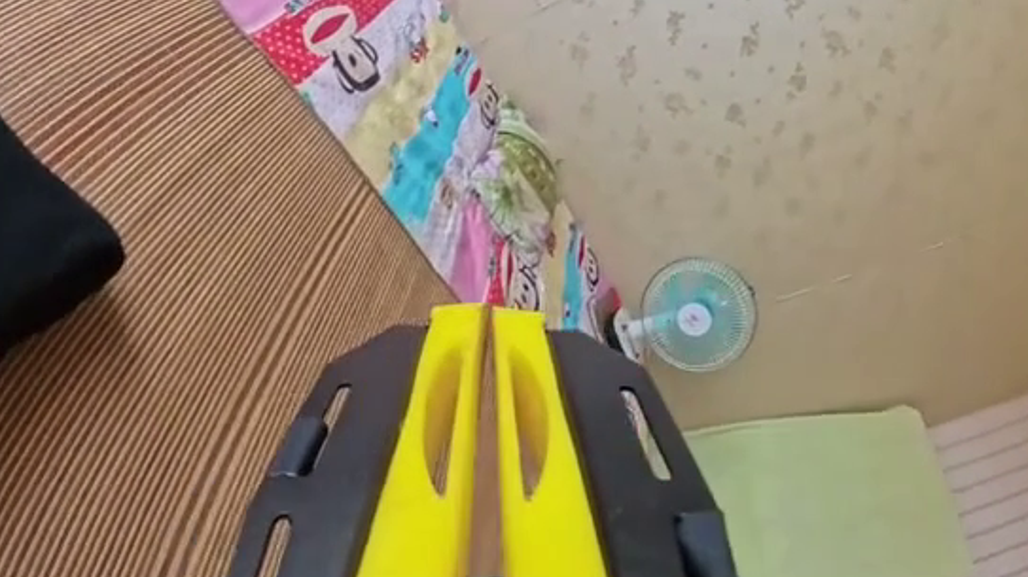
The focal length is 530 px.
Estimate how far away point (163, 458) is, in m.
0.437
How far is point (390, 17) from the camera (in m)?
1.073
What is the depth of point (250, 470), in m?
0.520
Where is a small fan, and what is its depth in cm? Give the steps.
Position in the image: (699, 313)
Edge pixels: (641, 304), (755, 327)
Size in pixels = √((755 − 641)² + (327 − 304)²) = 116 px
Physical size ≈ 36.4 cm
Distance from the camera = focal length × physical size / size in pixels = 530 × 36.4 / 116 = 166.3 cm
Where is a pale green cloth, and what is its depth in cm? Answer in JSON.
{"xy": [839, 526], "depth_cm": 183.9}
